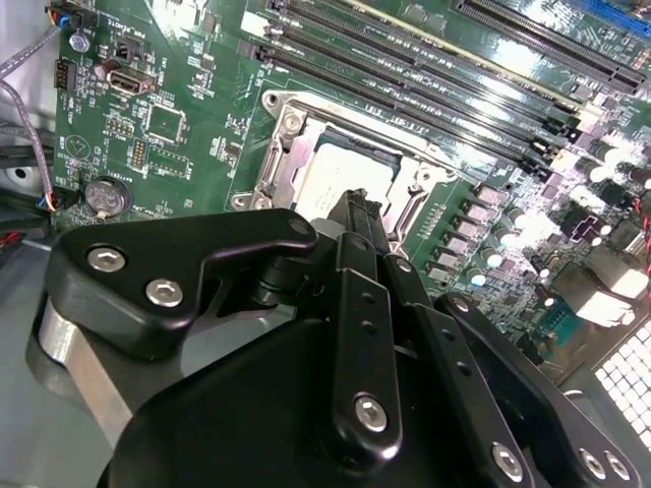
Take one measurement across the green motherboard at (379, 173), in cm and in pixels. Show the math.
Actual size: about 30.0 cm
Endpoints: (54, 173), (642, 173)
Size in pixels = 642 - 54 = 588 px
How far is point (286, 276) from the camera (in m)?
0.108
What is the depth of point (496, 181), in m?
0.205
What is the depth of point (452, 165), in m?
0.200
